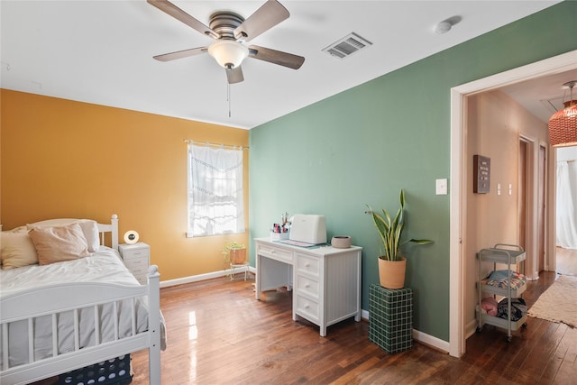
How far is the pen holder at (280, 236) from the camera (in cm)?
335.7
